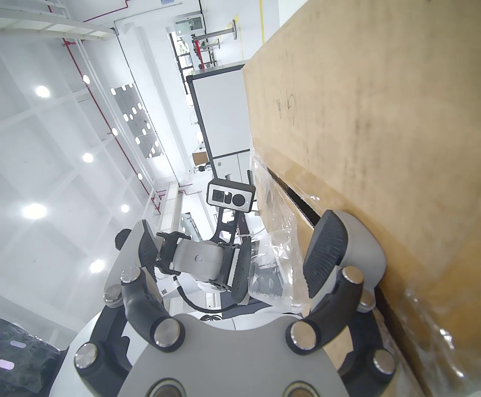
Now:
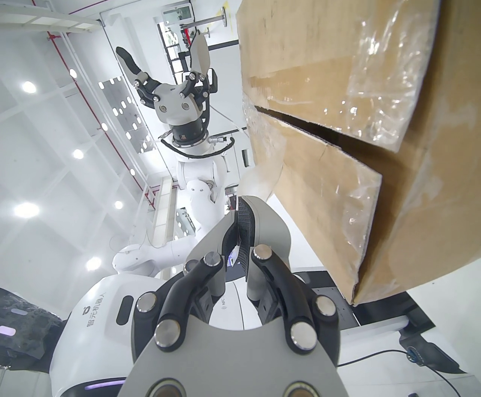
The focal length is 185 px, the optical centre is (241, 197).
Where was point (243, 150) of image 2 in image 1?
[249, 171]
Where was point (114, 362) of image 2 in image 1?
out of view
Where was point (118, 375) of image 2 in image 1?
out of view
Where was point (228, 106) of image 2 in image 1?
[234, 127]
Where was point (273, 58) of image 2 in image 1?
[278, 144]
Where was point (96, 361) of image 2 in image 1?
out of view
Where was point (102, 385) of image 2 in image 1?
out of view
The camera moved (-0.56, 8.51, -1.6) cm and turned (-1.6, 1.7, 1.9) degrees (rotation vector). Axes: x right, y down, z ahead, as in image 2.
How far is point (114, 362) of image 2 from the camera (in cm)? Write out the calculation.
Match in image 1: out of view, so can't triangulate
Estimated depth ≈ 31.4 cm
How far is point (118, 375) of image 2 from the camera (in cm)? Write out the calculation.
Match in image 1: out of view, so can't triangulate
Estimated depth ≈ 30.7 cm
